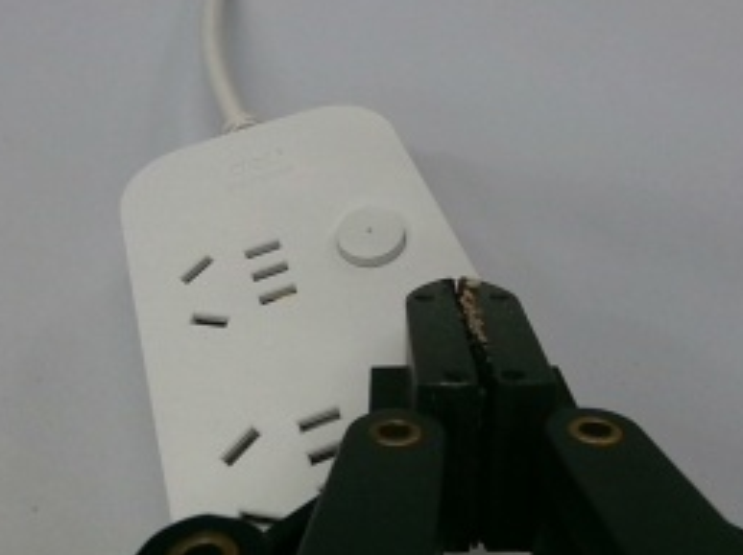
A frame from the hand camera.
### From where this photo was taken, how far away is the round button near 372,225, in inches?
I'd say 5.2 inches.

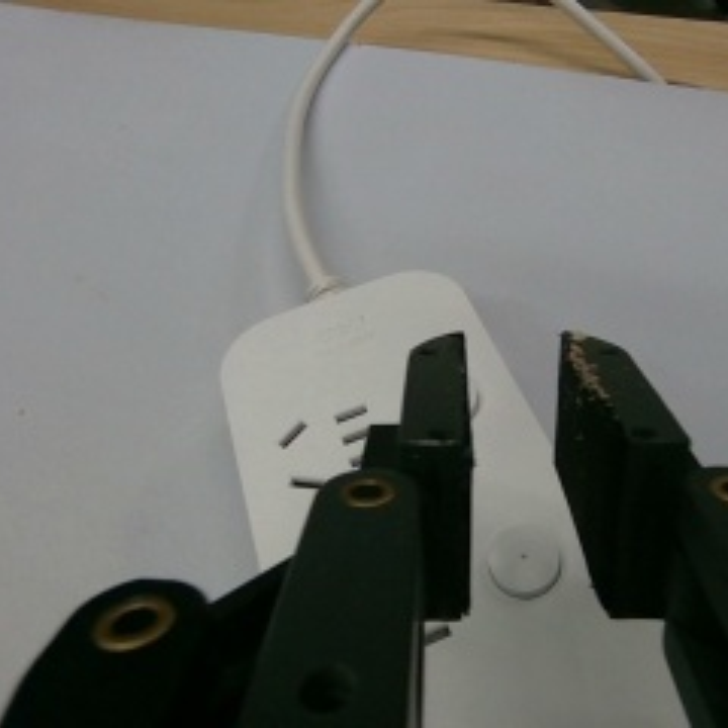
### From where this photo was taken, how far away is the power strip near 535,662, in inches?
I'd say 4.6 inches.

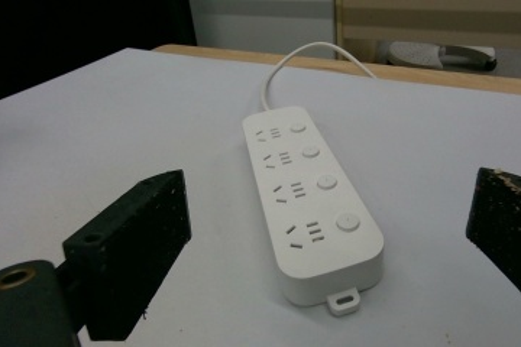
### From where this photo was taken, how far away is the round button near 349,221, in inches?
I'd say 7.8 inches.

